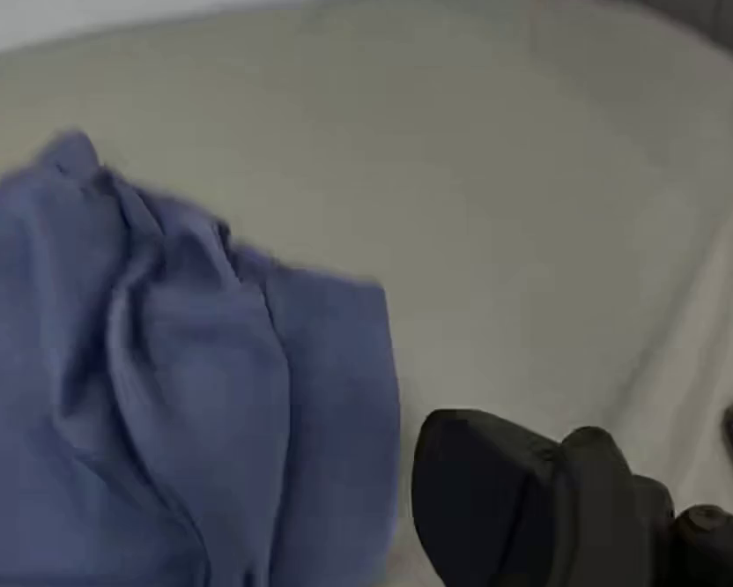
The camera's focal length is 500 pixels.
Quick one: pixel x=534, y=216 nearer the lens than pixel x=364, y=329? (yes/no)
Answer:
No
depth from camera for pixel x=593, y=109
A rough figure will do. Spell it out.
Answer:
Forty-six centimetres
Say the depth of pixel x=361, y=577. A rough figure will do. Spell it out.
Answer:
Nineteen centimetres
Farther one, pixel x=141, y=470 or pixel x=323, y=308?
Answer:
Pixel x=323, y=308
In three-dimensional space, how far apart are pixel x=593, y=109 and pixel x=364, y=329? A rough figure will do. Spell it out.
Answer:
Thirty-six centimetres
